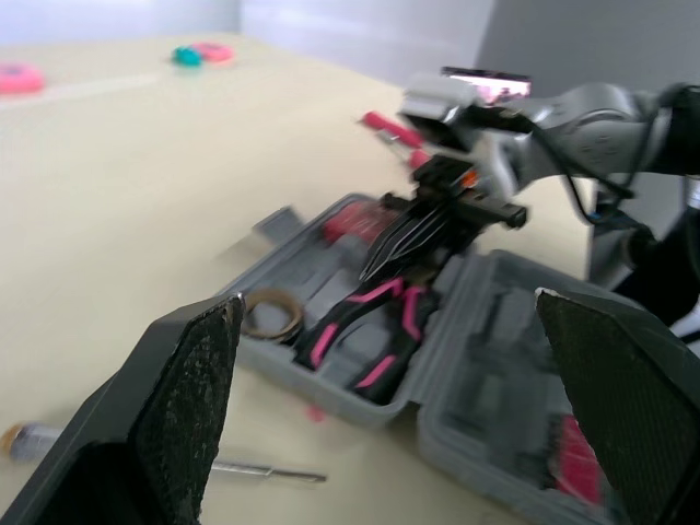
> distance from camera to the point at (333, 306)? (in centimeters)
25.9 cm from the camera.
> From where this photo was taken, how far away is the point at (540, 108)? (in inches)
Close to 11.6 in.
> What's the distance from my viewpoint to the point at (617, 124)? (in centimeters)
Maybe 27.5 cm.
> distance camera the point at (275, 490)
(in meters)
I'd say 0.183 m.
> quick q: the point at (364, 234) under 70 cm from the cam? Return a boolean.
true
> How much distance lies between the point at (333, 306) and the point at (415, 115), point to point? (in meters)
Somewhere around 0.122 m.
